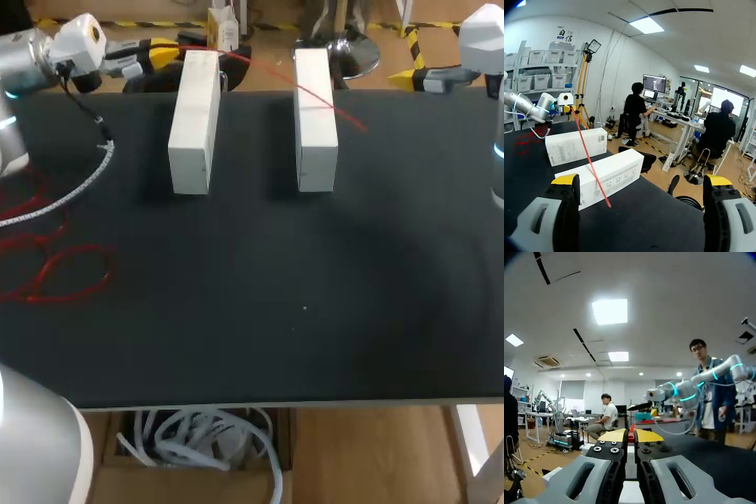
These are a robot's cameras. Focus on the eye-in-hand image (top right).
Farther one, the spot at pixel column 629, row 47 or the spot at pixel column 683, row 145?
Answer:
spot at pixel column 629, row 47
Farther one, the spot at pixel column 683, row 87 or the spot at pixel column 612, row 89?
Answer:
spot at pixel column 683, row 87
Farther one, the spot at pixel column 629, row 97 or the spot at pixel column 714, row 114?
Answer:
spot at pixel column 629, row 97
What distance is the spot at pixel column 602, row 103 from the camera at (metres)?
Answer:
2.84
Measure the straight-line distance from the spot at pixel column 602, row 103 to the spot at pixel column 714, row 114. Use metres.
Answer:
2.53
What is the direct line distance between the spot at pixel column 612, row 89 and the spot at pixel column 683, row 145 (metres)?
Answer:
2.26
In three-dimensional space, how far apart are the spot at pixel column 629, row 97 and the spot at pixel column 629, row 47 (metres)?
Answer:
1.93
